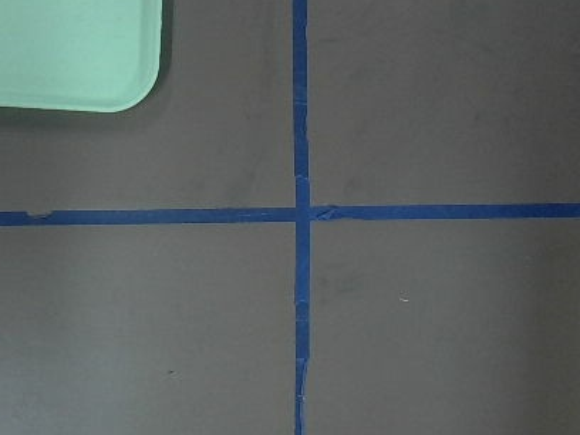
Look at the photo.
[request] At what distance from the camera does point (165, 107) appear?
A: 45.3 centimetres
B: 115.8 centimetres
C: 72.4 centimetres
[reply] A
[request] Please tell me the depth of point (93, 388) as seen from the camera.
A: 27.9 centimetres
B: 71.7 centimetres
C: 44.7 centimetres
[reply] C
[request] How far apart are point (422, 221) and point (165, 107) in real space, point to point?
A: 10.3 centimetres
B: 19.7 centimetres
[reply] B
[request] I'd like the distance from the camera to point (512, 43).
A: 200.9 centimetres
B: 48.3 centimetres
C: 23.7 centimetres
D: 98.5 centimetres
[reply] B
